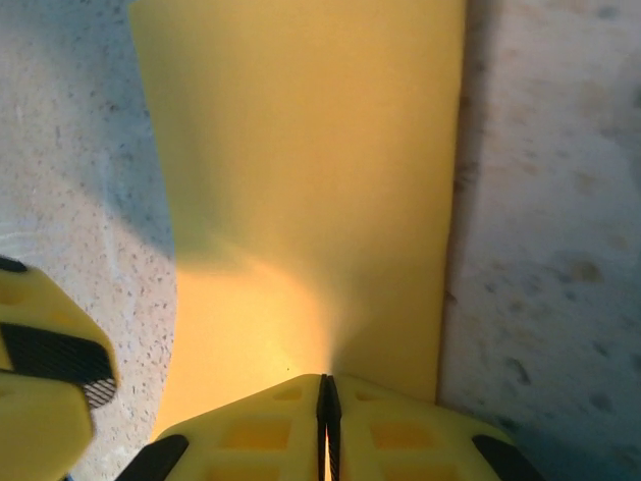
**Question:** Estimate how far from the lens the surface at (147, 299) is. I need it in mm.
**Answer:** around 155 millimetres

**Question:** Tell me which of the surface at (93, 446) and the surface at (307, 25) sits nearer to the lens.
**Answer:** the surface at (307, 25)

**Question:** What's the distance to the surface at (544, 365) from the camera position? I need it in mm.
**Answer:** around 61 millimetres

